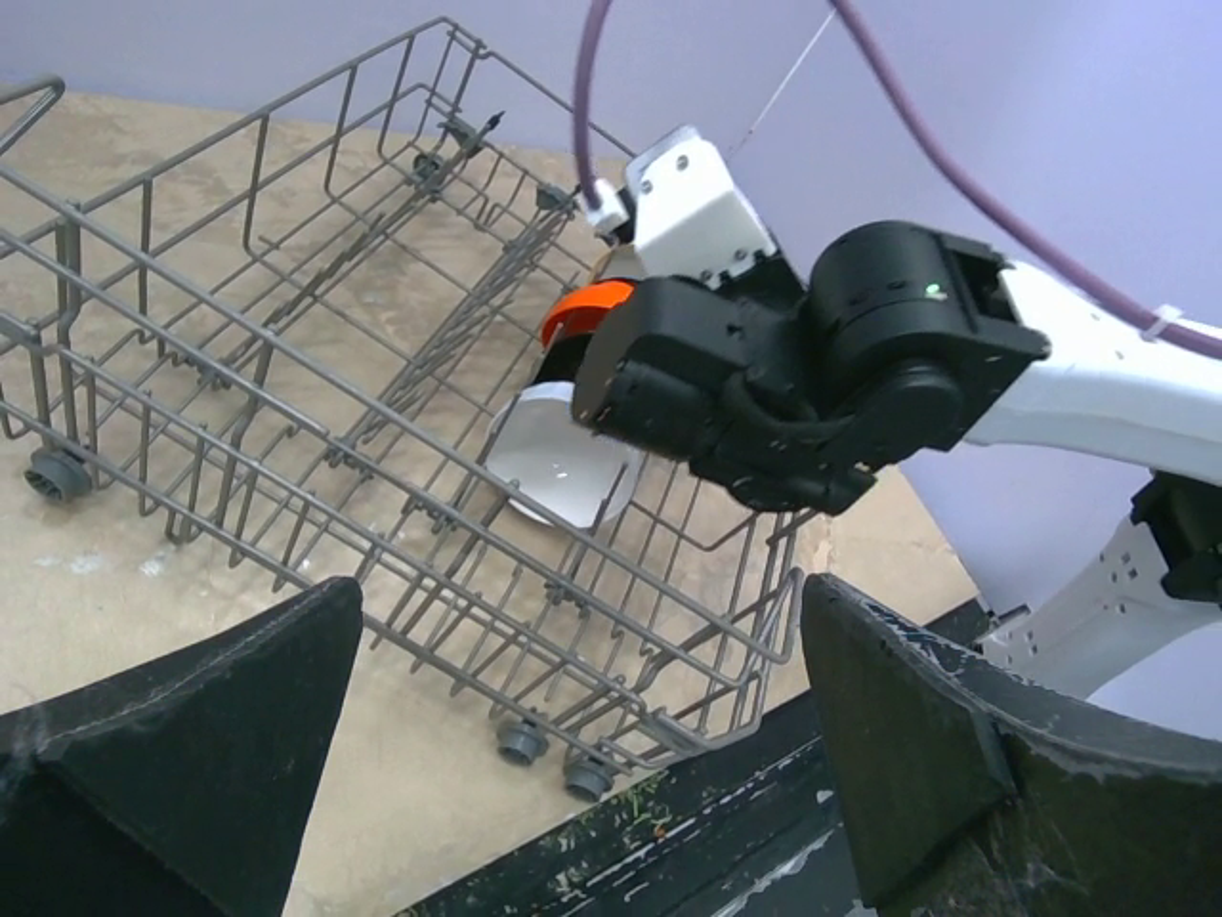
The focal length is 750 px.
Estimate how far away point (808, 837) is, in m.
0.566
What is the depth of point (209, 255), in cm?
60.3
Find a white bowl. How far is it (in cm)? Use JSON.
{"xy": [566, 467], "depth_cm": 57.0}
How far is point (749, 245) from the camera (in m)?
0.360
